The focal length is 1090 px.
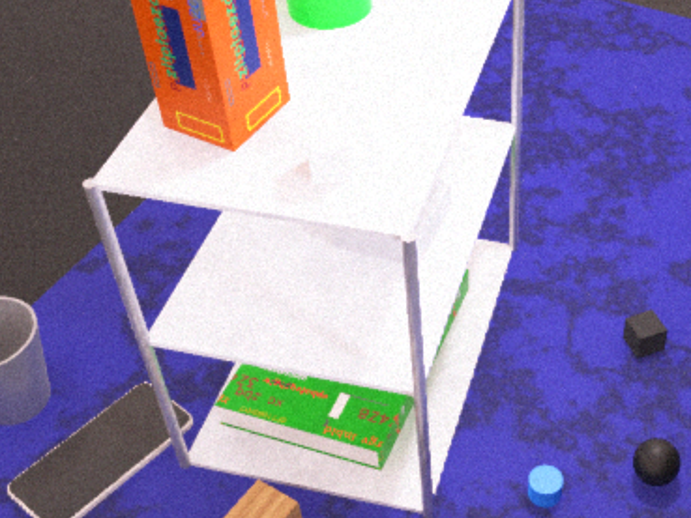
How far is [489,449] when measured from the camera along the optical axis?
1.009 metres

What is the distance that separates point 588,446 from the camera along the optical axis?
1000 millimetres

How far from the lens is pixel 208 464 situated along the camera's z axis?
3.365 feet

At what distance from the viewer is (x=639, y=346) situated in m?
1.052

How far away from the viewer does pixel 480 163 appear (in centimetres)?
103.2

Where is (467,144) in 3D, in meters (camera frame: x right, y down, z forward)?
(0.118, -0.111, 1.053)

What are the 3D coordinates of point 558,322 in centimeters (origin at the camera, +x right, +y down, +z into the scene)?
(22.0, 6.6, 111.0)

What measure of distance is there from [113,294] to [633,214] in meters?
0.576

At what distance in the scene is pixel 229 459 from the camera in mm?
1028

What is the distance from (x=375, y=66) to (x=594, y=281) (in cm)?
40.8

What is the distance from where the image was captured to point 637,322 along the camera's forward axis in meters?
1.059

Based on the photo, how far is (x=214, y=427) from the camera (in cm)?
105.5

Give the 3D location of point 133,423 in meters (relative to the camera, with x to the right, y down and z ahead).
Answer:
(-0.195, 0.154, 1.064)

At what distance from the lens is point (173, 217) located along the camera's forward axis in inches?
50.29

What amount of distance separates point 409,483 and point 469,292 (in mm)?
240
